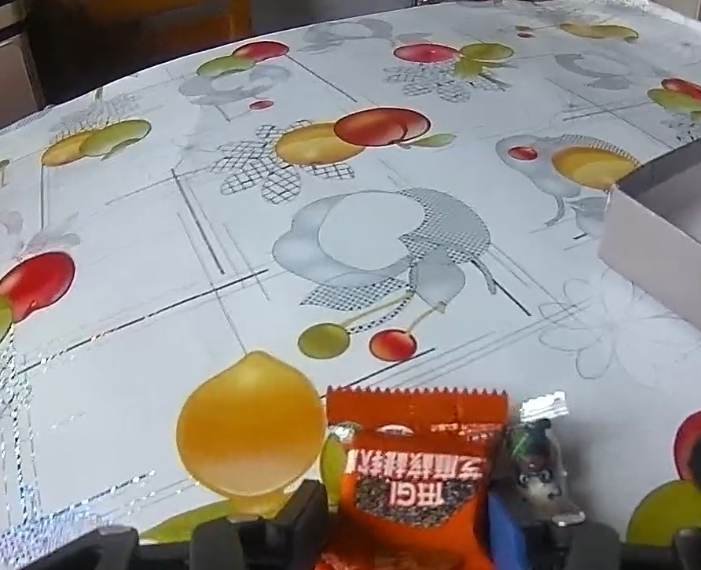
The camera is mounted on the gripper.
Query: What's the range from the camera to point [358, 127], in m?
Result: 0.369
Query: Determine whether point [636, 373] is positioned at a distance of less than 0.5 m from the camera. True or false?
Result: True
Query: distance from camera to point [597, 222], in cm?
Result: 27.3
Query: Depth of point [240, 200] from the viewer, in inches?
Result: 12.2
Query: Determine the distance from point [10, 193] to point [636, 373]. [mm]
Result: 395
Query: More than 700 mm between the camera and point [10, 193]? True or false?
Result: False
